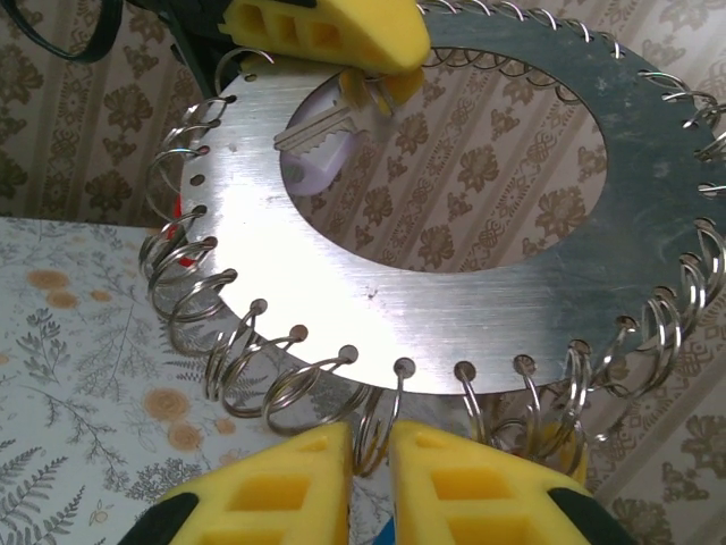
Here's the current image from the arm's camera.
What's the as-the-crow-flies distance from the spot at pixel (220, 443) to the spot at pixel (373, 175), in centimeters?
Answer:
~53.7 centimeters
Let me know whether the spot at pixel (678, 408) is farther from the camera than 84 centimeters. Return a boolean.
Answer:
False
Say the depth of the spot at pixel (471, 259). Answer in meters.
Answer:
~0.670 meters
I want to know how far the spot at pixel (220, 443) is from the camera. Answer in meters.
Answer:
~0.395 meters
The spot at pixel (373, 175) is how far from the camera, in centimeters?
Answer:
~79.7 centimeters
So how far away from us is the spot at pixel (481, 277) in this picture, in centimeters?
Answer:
~9.3 centimeters
